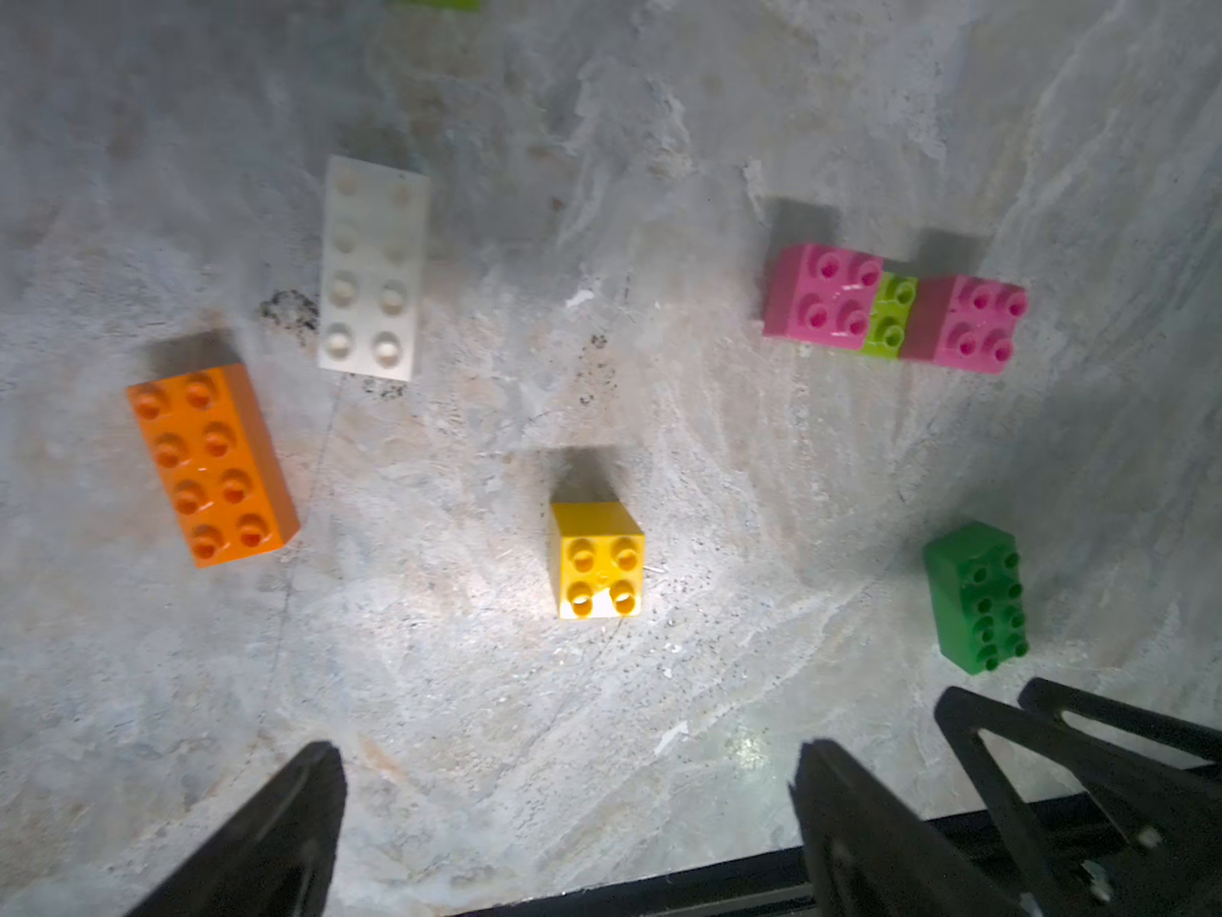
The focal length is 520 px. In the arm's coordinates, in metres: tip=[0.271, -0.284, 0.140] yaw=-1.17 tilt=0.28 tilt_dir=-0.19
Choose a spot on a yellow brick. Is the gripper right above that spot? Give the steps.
Yellow brick: pixel (595, 529)
Going straight down, the gripper lands at: (521, 514)
Gap right in the image ≈ 0.027 m
Gap up in the image ≈ 0.004 m
Image right, in the arm's axes = (cos(yaw), sin(yaw)) = (cos(-1.17), sin(-1.17)) = (0.390, -0.921)
Image up, in the arm's axes = (-sin(yaw), cos(yaw)) = (0.921, 0.390)
Move = gap right · image right + gap up · image up = 0.027 · (0.390, -0.921) + 0.004 · (0.921, 0.390) = (0.014, -0.023) m
Goal = tip + move = (0.271, -0.284) + (0.014, -0.023) = (0.285, -0.307) m
Distance to move = √(0.014² + (-0.023)²) = 0.027 m
Lined up (within 0.02 m)? 0.027 ≥ 0.02, so no
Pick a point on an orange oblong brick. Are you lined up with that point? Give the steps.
Orange oblong brick: pixel (198, 415)
Going straight down, the gripper lands at: (521, 514)
Gap right in the image ≈ -0.112 m
Gap up in the image ≈ 0.046 m
Image right, in the arm's axes = (cos(yaw), sin(yaw)) = (cos(-1.17), sin(-1.17)) = (0.390, -0.921)
Image up, in the arm's axes = (-sin(yaw), cos(yaw)) = (0.921, 0.390)
Move = gap right · image right + gap up · image up = -0.112 · (0.390, -0.921) + 0.046 · (0.921, 0.390) = (-0.001, 0.121) m
Goal = tip + move = (0.271, -0.284) + (-0.001, 0.121) = (0.270, -0.163) m
Distance to move = √((-0.001)² + 0.121²) = 0.121 m
Lined up (within 0.02 m)? 0.121 ≥ 0.02, so no
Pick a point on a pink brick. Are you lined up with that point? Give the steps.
Pink brick: pixel (824, 281)
Going straight down, the gripper lands at: (521, 514)
Gap right in the image ≈ 0.110 m
Gap up in the image ≈ 0.089 m
Image right, in the arm's axes = (cos(yaw), sin(yaw)) = (cos(-1.17), sin(-1.17)) = (0.390, -0.921)
Image up, in the arm's axes = (-sin(yaw), cos(yaw)) = (0.921, 0.390)
Move = gap right · image right + gap up · image up = 0.110 · (0.390, -0.921) + 0.089 · (0.921, 0.390) = (0.125, -0.067) m
Goal = tip + move = (0.271, -0.284) + (0.125, -0.067) = (0.396, -0.351) m
Distance to move = √(0.125² + (-0.067)²) = 0.142 m
Lined up (within 0.02 m)? 0.142 ≥ 0.02, so no
